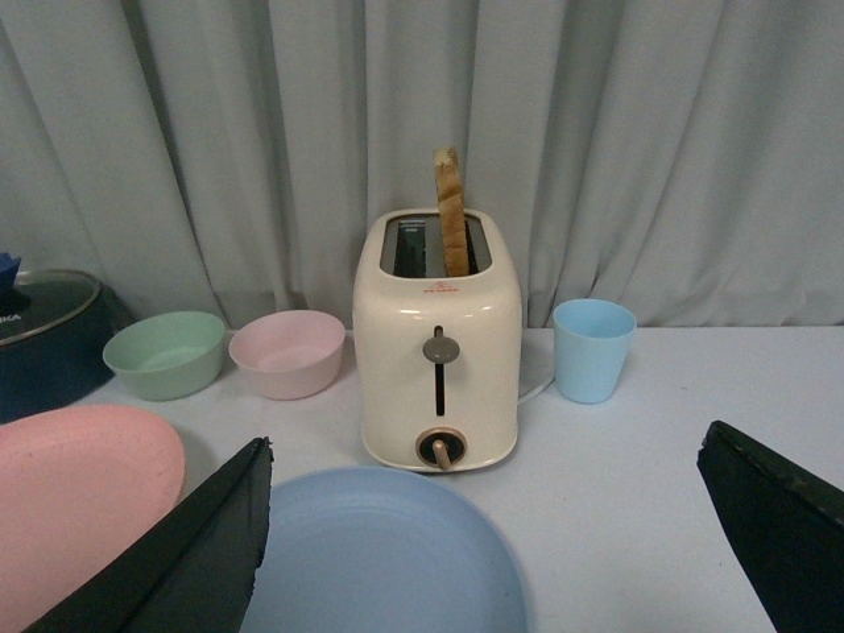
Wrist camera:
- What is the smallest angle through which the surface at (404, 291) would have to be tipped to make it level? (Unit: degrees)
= 4
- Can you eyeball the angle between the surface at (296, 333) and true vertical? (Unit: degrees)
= 20
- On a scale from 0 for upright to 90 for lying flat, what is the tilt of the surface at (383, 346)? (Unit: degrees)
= 5
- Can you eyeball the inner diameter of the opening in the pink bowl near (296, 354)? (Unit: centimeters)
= 11
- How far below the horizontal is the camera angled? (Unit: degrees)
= 30
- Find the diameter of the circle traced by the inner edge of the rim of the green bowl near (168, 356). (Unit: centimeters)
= 11
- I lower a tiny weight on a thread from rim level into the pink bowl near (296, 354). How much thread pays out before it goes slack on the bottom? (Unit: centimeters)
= 4
